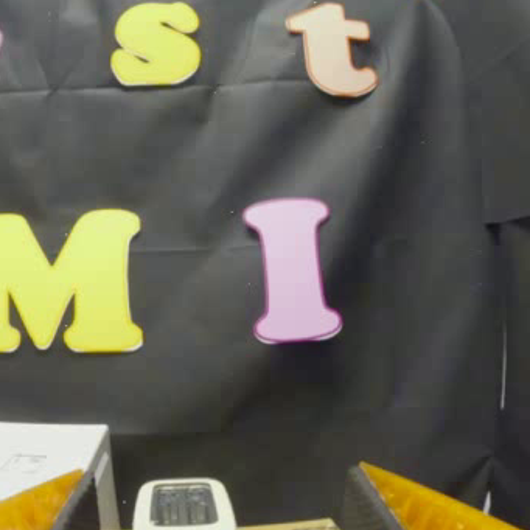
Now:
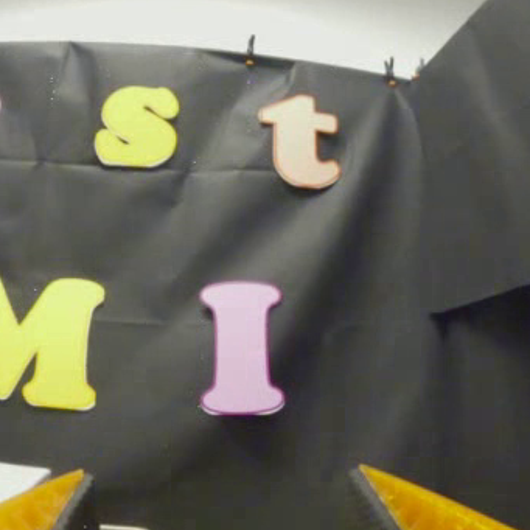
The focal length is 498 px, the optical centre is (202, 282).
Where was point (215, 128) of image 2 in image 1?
[240, 39]
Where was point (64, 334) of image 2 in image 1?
[101, 271]
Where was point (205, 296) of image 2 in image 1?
[249, 216]
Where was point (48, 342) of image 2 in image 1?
[86, 281]
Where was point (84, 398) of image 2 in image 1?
[130, 338]
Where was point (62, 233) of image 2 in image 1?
[87, 163]
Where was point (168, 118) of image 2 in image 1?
[188, 33]
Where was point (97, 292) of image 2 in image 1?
[131, 222]
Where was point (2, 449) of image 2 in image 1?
[49, 404]
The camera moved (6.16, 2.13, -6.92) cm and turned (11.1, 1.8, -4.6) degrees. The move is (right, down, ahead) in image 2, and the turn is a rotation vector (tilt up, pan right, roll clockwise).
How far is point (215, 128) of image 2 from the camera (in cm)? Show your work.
Match in image 1: (240, 39)
Lens distortion: too large to triangulate
Estimated depth ≈ 118.9 cm
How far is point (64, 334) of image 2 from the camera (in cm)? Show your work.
Match in image 1: (101, 271)
Lens distortion: too large to triangulate
Estimated depth ≈ 99.4 cm
